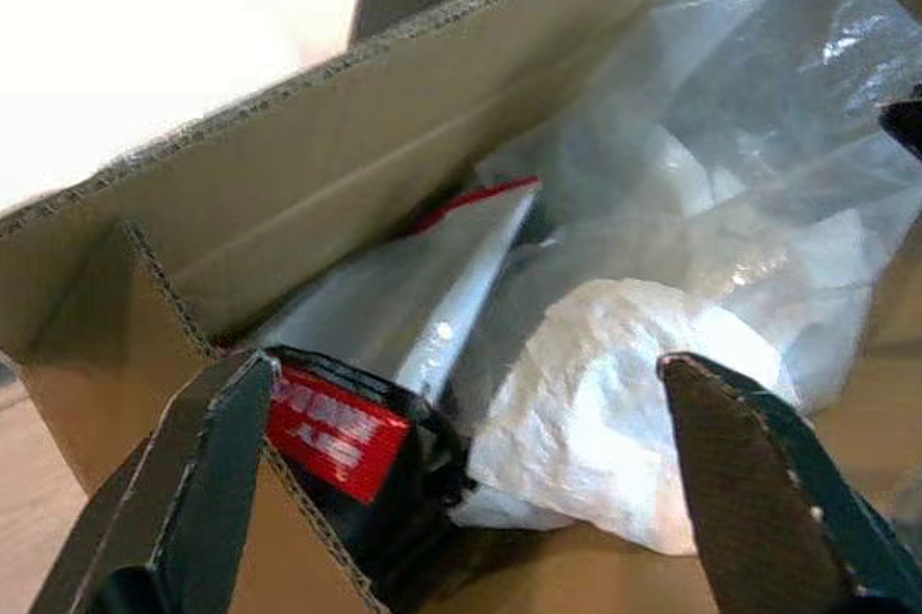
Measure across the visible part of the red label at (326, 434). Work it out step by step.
Physical size ≈ 3.5 cm
Opposite edges: (309, 470), (349, 392)
Size in pixels = √((349 - 309)² + (470 - 392)²) = 88 px
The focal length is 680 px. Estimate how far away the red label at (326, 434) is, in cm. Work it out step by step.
Distance = focal length · physical size / size in pixels = 680 · 3.5 / 88 = 27.0 cm
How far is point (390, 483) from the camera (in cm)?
26.1
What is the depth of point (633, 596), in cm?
22.0
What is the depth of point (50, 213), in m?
0.162
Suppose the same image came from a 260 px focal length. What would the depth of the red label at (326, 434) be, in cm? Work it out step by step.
Distance = focal length · physical size / size in pixels = 260 · 3.5 / 88 = 10.3 cm
